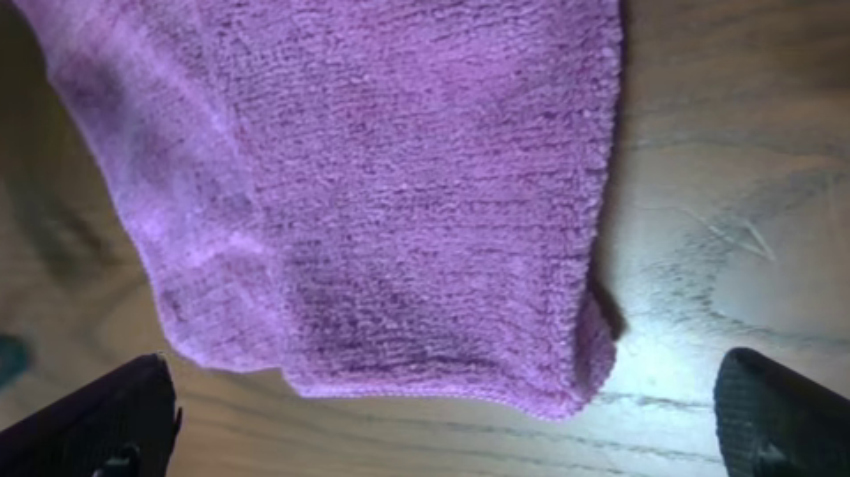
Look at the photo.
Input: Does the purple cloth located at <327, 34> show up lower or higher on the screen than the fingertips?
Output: In the image, the purple cloth located at <327, 34> appears higher than the fingertips.
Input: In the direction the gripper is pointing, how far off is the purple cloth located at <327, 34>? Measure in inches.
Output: Something like 4.6 in.
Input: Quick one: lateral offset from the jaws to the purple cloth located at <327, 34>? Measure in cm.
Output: 3.5 cm left, roughly.
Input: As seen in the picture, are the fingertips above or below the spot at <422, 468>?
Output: In the picture, the fingertips are above the spot at <422, 468>.
